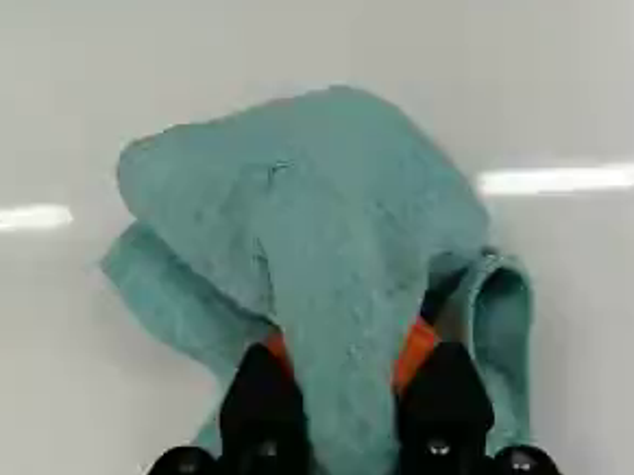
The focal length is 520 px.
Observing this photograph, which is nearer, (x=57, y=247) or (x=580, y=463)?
(x=580, y=463)

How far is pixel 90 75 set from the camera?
25.3cm

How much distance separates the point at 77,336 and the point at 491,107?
0.676ft

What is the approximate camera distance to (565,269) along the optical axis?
0.215 m

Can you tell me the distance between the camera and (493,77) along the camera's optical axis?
9.48 inches

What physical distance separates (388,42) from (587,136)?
0.335 ft

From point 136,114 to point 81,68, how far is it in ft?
0.123

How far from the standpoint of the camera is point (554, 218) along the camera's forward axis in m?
0.221

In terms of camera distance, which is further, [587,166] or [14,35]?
[14,35]

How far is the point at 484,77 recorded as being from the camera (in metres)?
0.241

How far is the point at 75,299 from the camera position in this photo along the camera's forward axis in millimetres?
224

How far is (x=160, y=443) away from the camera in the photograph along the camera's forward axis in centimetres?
20.6

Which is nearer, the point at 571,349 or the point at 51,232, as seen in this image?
the point at 571,349

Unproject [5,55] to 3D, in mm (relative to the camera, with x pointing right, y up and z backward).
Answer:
(-149, 87, -258)

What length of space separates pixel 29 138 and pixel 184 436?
5.97 inches

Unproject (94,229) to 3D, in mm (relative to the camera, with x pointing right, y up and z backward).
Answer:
(-96, 3, -232)

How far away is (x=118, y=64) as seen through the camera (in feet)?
0.832

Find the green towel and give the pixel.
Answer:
(312, 210)
